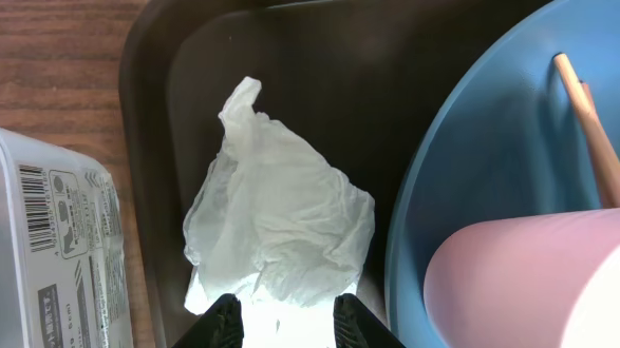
If the pinkish-white cup at (x=522, y=290) were pushed farther away from the gripper in the camera view, which side of the gripper would it end up on, right or left? Answer: right
If I draw an arrow from the pinkish-white cup at (x=522, y=290) to the gripper, does it point right or left? Answer: left
